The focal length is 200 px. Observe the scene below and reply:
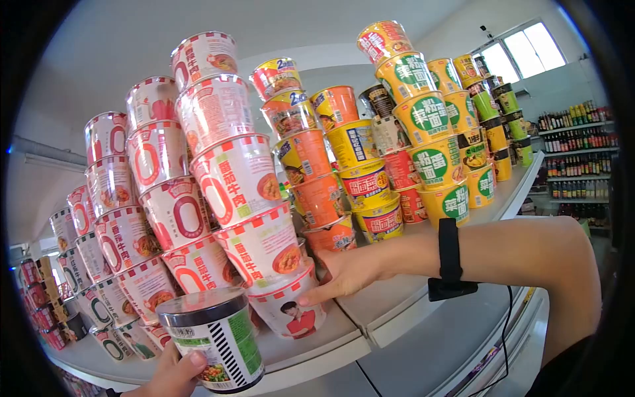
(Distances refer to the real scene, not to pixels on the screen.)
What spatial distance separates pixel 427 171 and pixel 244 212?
399 mm

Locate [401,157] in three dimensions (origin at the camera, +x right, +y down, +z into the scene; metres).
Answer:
(0.248, -0.128, 0.537)

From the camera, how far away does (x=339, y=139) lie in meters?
0.49

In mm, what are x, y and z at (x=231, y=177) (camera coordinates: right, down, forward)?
(-107, -31, 243)

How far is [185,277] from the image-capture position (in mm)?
277

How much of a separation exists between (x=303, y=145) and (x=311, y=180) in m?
0.08

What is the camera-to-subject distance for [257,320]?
0.33m

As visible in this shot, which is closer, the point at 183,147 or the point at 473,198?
the point at 183,147

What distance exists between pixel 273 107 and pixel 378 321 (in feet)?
1.59

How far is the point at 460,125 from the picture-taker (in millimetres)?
411

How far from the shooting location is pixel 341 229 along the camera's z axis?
0.47 m

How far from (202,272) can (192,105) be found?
256 millimetres

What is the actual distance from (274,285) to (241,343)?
119mm

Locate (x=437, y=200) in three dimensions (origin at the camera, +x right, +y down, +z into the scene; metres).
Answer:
(0.285, -0.003, 0.416)

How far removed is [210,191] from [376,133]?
19.66 inches

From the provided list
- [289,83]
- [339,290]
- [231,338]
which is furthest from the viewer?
[289,83]

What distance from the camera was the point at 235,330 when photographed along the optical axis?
0.16 metres

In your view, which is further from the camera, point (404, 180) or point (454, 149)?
point (404, 180)

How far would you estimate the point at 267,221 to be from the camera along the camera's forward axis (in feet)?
0.88

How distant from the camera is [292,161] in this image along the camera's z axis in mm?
458

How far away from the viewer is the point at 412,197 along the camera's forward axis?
548 millimetres

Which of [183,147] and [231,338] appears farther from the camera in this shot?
[183,147]

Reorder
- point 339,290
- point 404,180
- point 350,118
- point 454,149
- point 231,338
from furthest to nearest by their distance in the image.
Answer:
point 404,180 → point 350,118 → point 454,149 → point 339,290 → point 231,338
